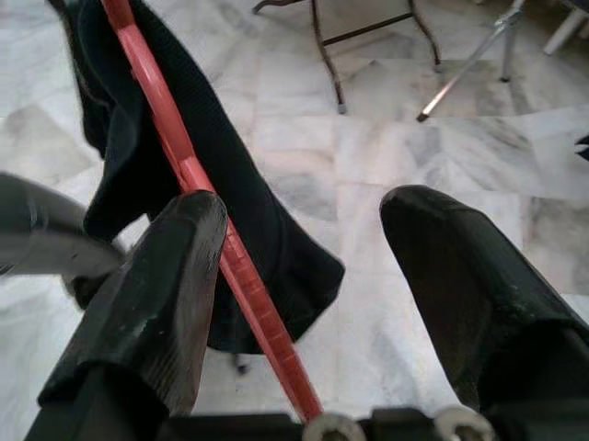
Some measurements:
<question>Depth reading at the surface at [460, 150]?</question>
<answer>119.0 centimetres</answer>
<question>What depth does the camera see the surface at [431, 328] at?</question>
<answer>8.2 centimetres</answer>
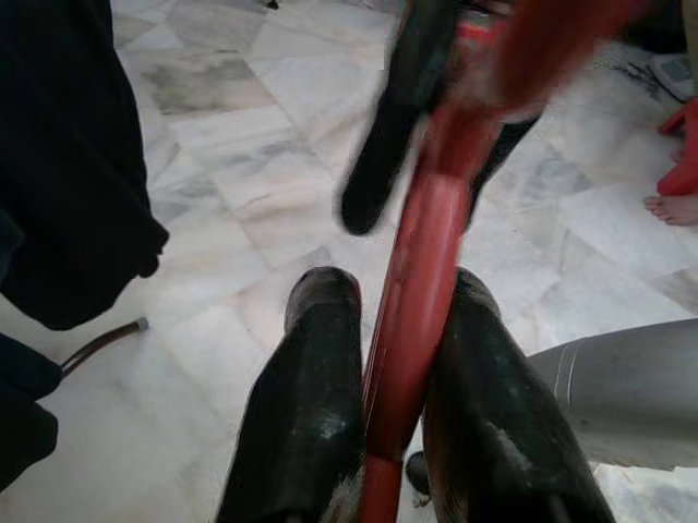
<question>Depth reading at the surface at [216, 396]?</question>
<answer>84.6 centimetres</answer>
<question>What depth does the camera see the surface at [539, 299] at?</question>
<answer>101.2 centimetres</answer>
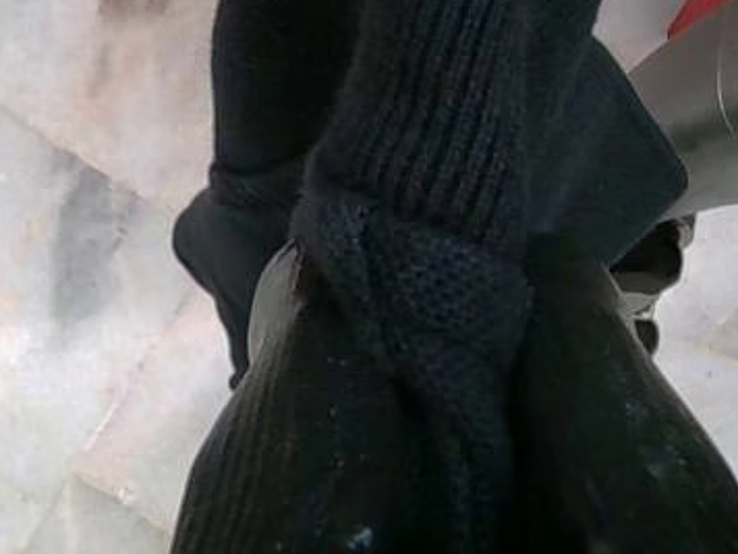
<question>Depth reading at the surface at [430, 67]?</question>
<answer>6.5 centimetres</answer>
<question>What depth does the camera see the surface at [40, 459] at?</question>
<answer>84.8 centimetres</answer>
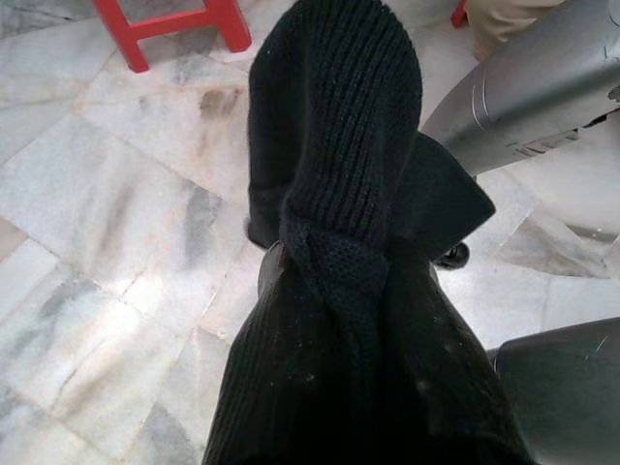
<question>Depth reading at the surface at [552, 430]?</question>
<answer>24.7 centimetres</answer>
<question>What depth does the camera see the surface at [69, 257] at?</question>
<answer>92.2 centimetres</answer>
